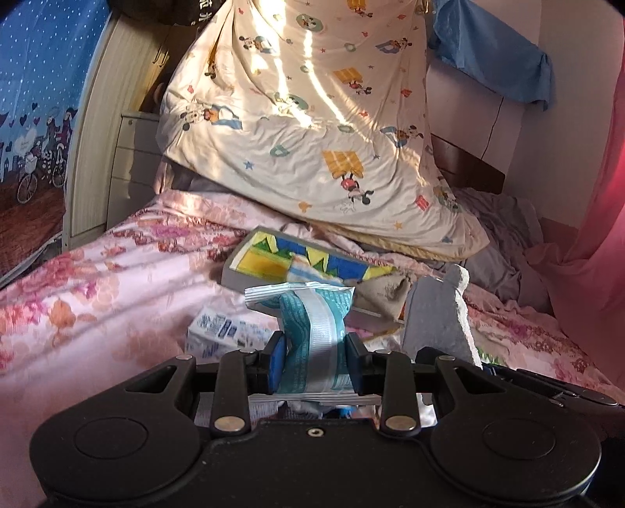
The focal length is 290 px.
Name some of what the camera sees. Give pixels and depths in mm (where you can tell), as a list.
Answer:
- pink floral bedspread (98, 305): 274 mm
- white printed carton (223, 331): 305 mm
- towel (437, 316)
- cartoon-print duvet (312, 129): 805 mm

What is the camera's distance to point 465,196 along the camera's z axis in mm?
1182

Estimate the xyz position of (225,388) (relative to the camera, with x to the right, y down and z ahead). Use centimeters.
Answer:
(-2.5, 3.3, 7.4)

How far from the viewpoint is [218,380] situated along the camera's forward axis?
79 mm

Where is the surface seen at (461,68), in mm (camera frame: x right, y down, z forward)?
(776, -1076, 1148)

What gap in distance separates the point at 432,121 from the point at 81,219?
5.747ft

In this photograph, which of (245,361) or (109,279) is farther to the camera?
(109,279)

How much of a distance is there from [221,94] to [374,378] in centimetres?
89.3

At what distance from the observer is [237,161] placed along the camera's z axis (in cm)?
67.7

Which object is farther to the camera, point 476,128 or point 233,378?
point 476,128

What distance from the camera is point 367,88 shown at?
99.7 centimetres

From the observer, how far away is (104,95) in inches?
28.32

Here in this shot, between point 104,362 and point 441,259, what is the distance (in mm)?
814

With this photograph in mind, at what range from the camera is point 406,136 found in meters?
0.923

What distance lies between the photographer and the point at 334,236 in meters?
0.786

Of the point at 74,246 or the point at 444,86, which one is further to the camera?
the point at 444,86

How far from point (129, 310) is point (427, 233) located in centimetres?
73.7

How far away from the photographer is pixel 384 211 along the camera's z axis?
76.4 centimetres
